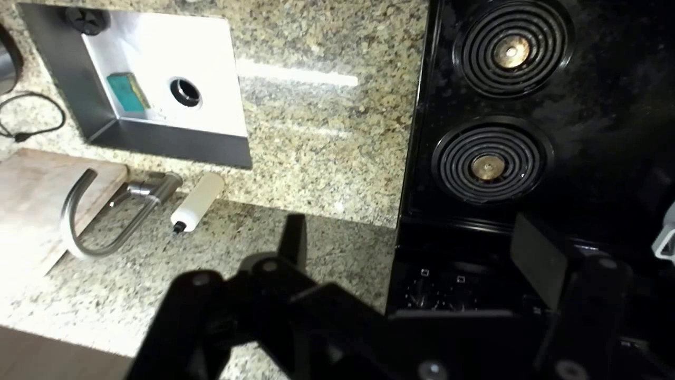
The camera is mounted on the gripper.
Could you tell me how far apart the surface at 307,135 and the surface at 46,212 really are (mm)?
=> 698 mm
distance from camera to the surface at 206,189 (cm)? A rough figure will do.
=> 103 cm
